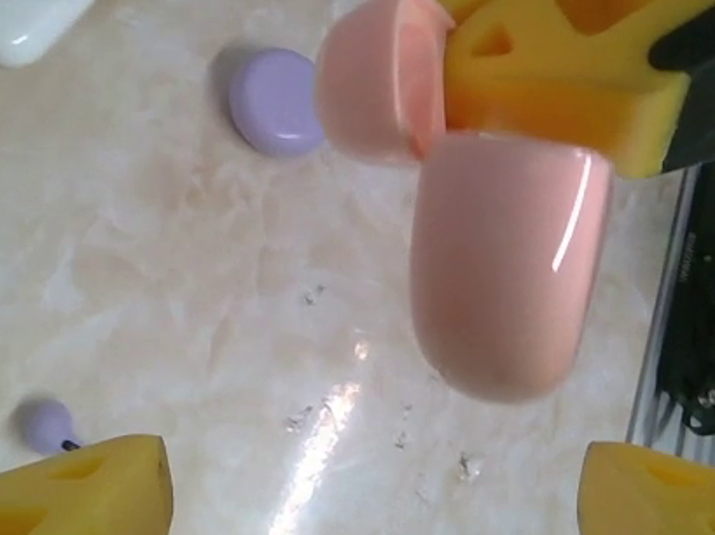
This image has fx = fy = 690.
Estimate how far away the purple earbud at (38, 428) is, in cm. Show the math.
Real size ≈ 1.8 cm
Edges: (18, 437), (70, 415)
Size in pixels = √((70 − 18)² + (437 − 415)²) = 56 px
Depth = focal length × real size / size in pixels = 690 × 1.8 / 56 = 22.2 cm
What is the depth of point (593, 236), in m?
0.071
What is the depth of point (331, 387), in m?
0.298
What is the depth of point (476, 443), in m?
0.335
